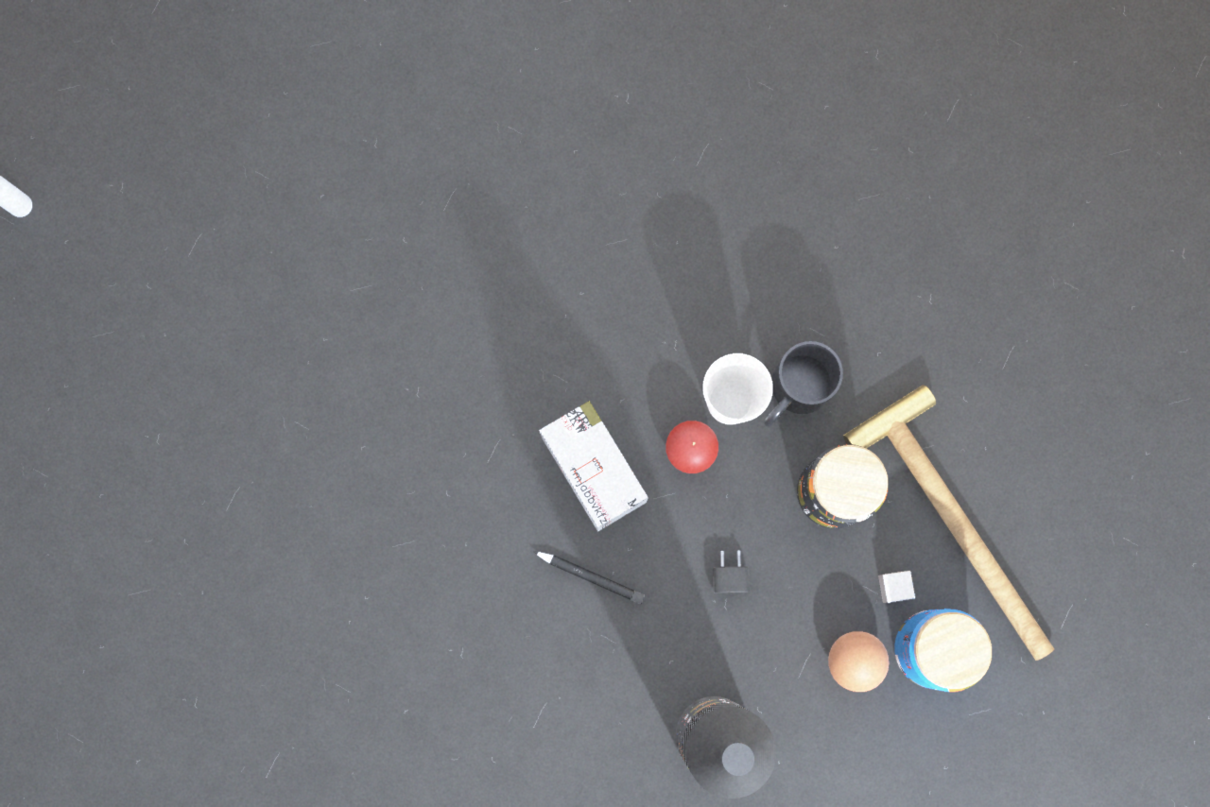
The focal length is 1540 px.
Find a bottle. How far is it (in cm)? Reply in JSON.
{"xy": [725, 746], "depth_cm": 145.0}
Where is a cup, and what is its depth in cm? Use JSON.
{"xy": [737, 388], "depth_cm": 179.7}
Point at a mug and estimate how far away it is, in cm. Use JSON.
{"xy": [804, 379], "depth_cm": 179.9}
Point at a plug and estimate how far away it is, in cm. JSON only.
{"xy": [731, 576], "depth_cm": 174.4}
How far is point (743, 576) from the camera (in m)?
1.745
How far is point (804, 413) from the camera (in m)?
1.792
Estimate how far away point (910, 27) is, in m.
1.865
